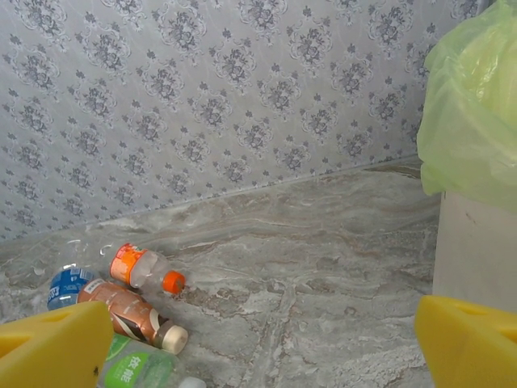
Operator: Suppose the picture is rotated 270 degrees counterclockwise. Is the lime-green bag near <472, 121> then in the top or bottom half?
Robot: bottom
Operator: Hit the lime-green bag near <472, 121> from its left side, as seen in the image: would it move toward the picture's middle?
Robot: no
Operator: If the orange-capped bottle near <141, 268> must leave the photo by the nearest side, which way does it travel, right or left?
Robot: left
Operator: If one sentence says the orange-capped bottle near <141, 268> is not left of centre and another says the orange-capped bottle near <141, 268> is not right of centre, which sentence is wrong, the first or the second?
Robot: the first
